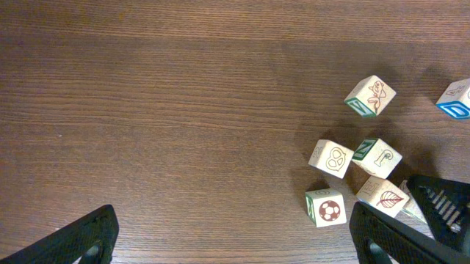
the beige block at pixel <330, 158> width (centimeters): 3.8
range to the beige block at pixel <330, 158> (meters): 0.240
